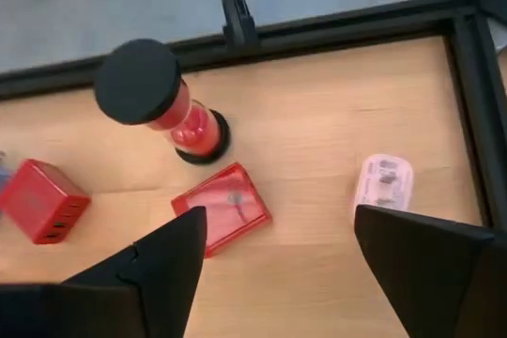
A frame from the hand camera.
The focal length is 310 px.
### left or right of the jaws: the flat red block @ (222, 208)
left

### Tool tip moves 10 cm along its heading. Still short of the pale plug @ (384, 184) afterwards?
Nope

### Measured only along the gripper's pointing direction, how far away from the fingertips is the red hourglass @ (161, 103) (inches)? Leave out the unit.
2.0

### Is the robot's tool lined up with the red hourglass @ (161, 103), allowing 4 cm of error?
Nope

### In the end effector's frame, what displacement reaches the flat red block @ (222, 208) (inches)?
1.3 to the left; 1.6 down; 3.4 forward

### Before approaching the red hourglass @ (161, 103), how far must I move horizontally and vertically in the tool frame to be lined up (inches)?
2.2 to the left; 1.3 up

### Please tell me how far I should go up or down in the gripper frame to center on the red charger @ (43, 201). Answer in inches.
2.0 down

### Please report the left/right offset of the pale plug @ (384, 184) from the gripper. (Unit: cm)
6.3 to the right

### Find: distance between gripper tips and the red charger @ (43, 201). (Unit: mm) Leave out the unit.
214

